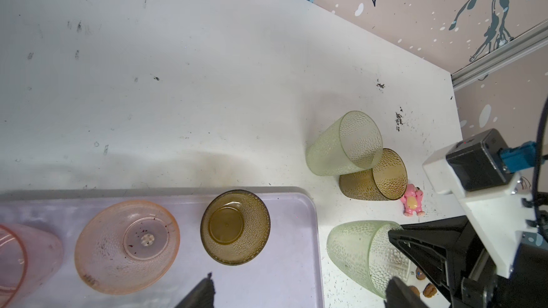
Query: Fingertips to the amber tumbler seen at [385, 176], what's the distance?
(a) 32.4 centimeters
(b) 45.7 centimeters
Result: (a) 32.4 centimeters
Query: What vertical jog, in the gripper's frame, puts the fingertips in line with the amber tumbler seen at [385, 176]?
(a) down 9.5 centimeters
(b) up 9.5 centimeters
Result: (a) down 9.5 centimeters
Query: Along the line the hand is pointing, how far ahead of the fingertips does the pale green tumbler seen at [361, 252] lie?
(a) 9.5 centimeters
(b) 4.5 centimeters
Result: (a) 9.5 centimeters
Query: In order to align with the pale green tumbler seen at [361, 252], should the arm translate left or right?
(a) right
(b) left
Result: (a) right
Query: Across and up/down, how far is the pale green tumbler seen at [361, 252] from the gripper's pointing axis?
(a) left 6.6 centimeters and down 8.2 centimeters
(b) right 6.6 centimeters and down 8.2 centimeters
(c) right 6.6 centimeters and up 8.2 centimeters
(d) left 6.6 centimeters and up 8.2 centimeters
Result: (b) right 6.6 centimeters and down 8.2 centimeters
